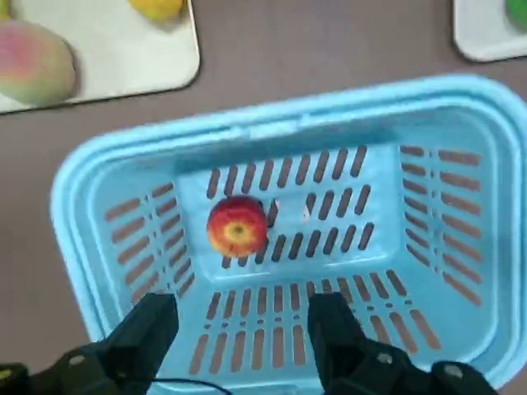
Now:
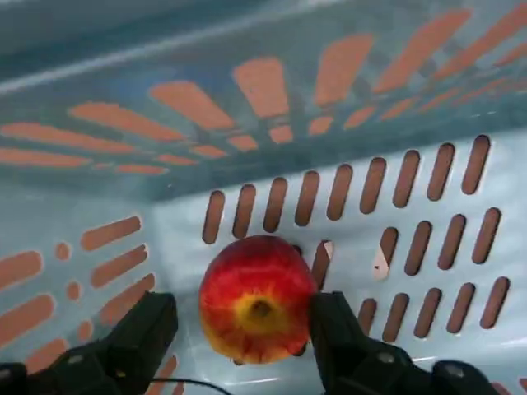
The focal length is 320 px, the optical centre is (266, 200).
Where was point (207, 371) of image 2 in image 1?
[207, 271]
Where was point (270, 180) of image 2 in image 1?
[246, 164]
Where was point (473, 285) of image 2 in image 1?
[355, 226]
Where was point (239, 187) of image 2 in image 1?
[228, 167]
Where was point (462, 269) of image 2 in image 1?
[349, 217]
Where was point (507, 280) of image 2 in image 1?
[372, 224]
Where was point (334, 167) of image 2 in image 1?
[282, 158]
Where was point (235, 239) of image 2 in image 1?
[225, 196]
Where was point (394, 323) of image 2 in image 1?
[312, 246]
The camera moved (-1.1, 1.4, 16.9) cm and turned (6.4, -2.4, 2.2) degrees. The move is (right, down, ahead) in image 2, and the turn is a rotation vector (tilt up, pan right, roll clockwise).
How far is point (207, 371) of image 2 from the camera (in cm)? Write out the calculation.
In image 1: (207, 271)
Lens distortion: small
With the camera's turn undone = (207, 271) rotated by (-6.4, 2.4, -2.2) degrees = (223, 311)
Shift in y = 311 - 371 = -60 px
Pixels from centre = 311 - 200 = 111 px
Depth = (focal length * move down - pixels from centre * move ahead) / shift = (320 * 1.4 - 111 * 16.9) / (-60) = (448 - 1875.9) / (-60) = -1427.9 / (-60) = 23.8 cm
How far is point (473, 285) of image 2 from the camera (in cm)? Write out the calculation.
In image 1: (355, 226)
Lens distortion: small
With the camera's turn undone = (355, 226) rotated by (-6.4, 2.4, -2.2) degrees = (373, 259)
Shift in x = 373 - 473 = -100 px
Pixels from centre = 373 - 266 = 107 px
Depth = (focal length * move right - pixels from centre * move ahead) / shift = (320 * (-1.1) - 107 * 16.9) / (-100) = (-352 - 1808.3) / (-100) = -2160.3 / (-100) = 21.6 cm
